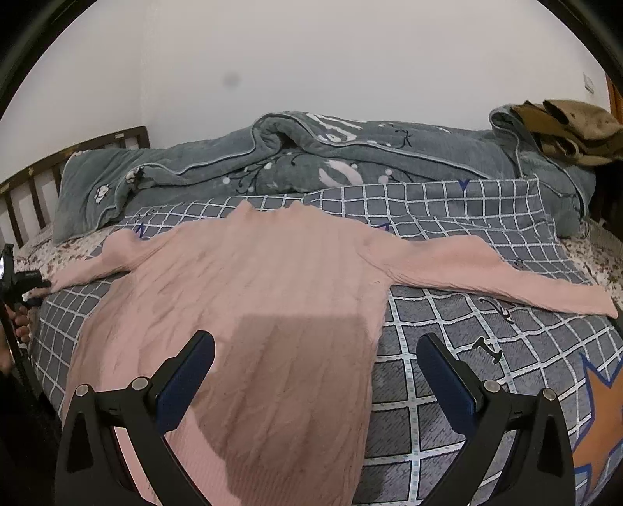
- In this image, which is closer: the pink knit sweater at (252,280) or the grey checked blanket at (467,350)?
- Between the grey checked blanket at (467,350) and the pink knit sweater at (252,280), the nearer to the camera turns out to be the grey checked blanket.
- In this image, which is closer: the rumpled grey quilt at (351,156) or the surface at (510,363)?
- Between the surface at (510,363) and the rumpled grey quilt at (351,156), the nearer to the camera turns out to be the surface at (510,363).
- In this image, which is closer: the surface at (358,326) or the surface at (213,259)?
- Between the surface at (213,259) and the surface at (358,326), the nearer to the camera turns out to be the surface at (358,326).
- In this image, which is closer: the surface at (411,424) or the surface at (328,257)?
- Between the surface at (328,257) and the surface at (411,424), the nearer to the camera turns out to be the surface at (411,424).
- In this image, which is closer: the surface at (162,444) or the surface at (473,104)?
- Between the surface at (473,104) and the surface at (162,444), the nearer to the camera turns out to be the surface at (162,444).
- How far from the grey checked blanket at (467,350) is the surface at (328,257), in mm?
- The actual distance between the surface at (328,257) and the grey checked blanket at (467,350) is close to 198 millimetres.
